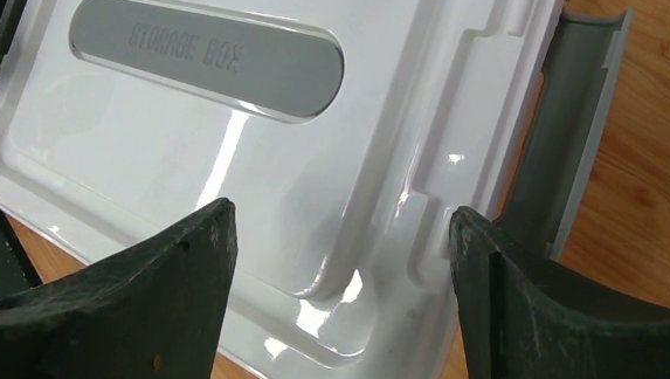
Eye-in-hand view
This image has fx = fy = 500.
### Of the spot at pixel (194, 269) and the spot at pixel (463, 365), which has the smaller depth?
the spot at pixel (194, 269)

### camera to the spot at pixel (432, 322) longer than camera to the spot at pixel (0, 266)? Write 1 for yes and 0 for no.
0

### What distance separates the spot at pixel (0, 266) from the spot at pixel (432, 322)?
53 cm

### Which is closest to the camera between the spot at pixel (483, 229) and the spot at pixel (479, 164)?
the spot at pixel (483, 229)

